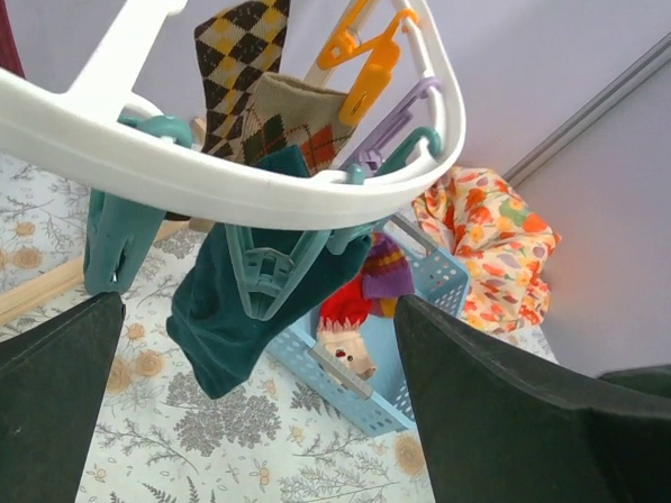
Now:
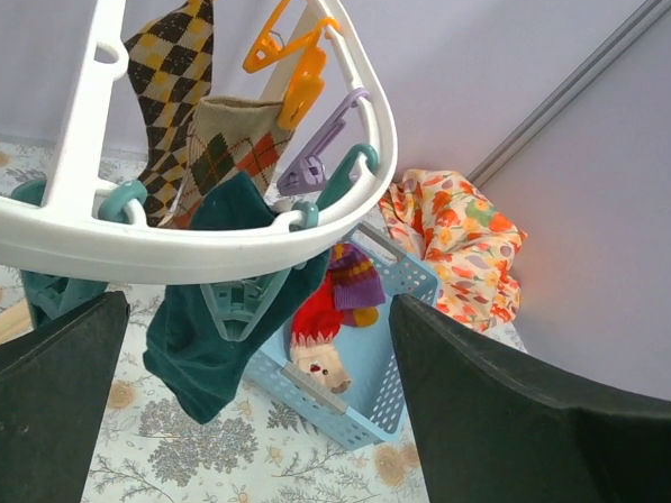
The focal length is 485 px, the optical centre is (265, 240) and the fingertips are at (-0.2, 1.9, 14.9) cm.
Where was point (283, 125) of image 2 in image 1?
[344, 119]
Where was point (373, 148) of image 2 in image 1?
[438, 134]
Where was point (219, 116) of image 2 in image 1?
[280, 94]
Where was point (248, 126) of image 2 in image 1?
[308, 112]
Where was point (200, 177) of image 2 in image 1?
[251, 155]
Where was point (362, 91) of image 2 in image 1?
[433, 80]
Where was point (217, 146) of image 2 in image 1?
[273, 127]
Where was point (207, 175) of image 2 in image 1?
[258, 155]
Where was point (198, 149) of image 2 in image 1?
[253, 126]
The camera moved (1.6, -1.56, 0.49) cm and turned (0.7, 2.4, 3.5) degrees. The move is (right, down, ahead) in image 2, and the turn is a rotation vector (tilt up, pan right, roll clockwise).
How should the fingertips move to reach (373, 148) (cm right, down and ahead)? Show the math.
Match in image 1: (438, 134)
Lens distortion: small
With the camera's turn undone = (438, 134) rotated by (-0.7, -2.4, -3.5) degrees = (409, 132)
Shift in x = 409 - 373 = 36 px
Pixels from centre = 409 - 265 = 144 px
Depth = (focal length * move right - pixels from centre * move ahead) / shift = (485 * 1.6 - 144 * 0.49) / 36 = (776 - 70.56) / 36 = 705.44 / 36 = 19.6 cm
Right of the camera = (x - centre x) * depth / focal length = (373 - 265) * 19.6 / 485 = 4.4 cm
Down from the camera = (y - centre y) * depth / focal length = (148 - 240) * 19.6 / 485 = -3.7 cm
From the fingertips = (right, down, depth) - fingertips = (4.4, -3.7, 19.6) - (-0.2, 1.9, 14.9) = (4.6, -5.6, 4.7) cm
Would closing now pinch that exact spot? no
